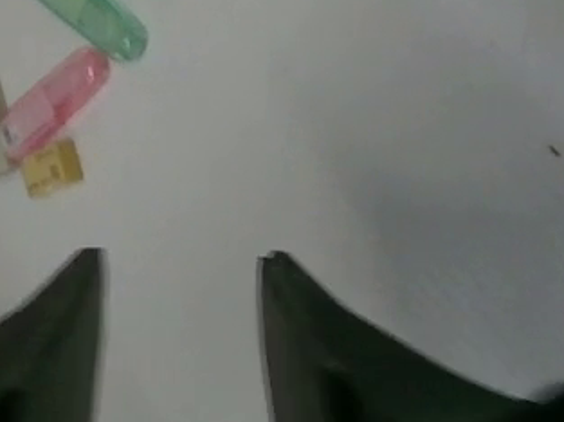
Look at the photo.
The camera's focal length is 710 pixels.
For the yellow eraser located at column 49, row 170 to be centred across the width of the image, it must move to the right.
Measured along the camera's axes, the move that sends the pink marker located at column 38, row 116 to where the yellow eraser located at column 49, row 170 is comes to 6 millimeters right, 28 millimeters down and 2 millimeters back.
